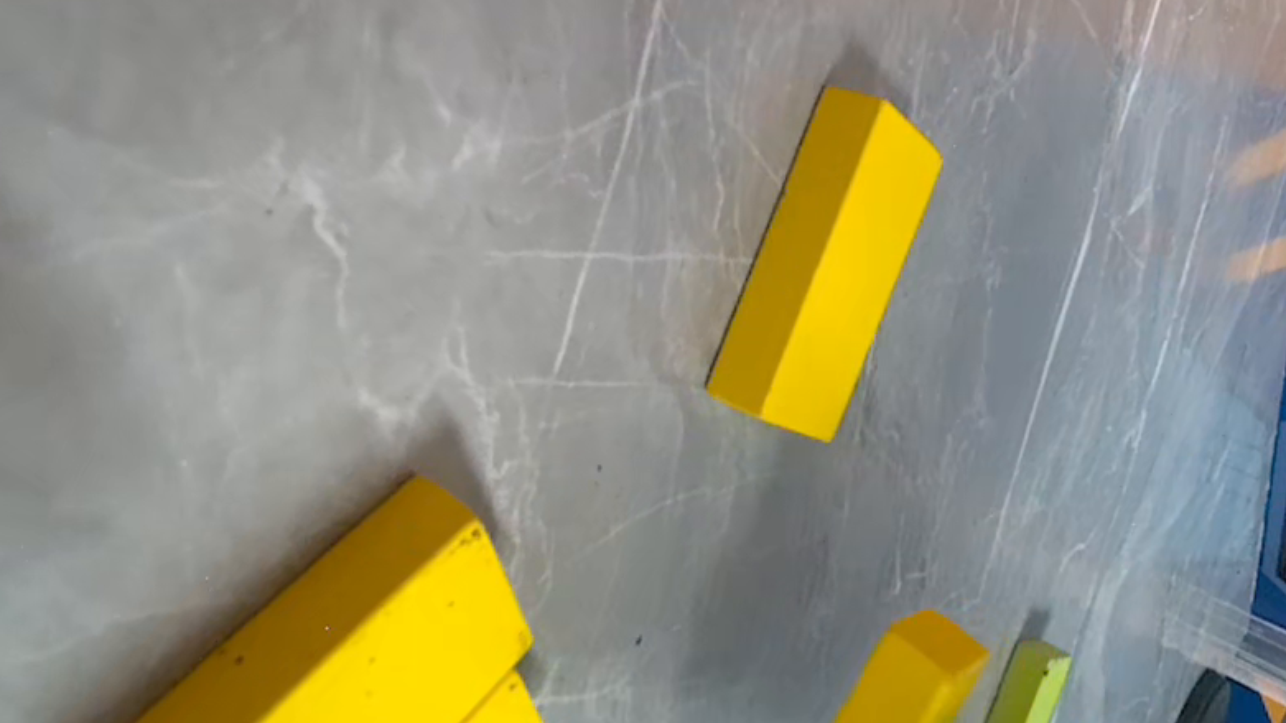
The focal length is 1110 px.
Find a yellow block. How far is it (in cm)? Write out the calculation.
Location: (866, 163)
Opposite edges: (767, 422), (890, 106)
Apparent size = √((890 − 767)² + (422 − 106)²) = 339 px
Real size ≈ 6.0 cm
Depth = focal length × real size / apparent size = 1110 × 6.0 / 339 = 19.6 cm
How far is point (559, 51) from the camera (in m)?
0.16
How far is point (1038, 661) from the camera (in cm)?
42.3
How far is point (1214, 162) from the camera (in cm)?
42.7
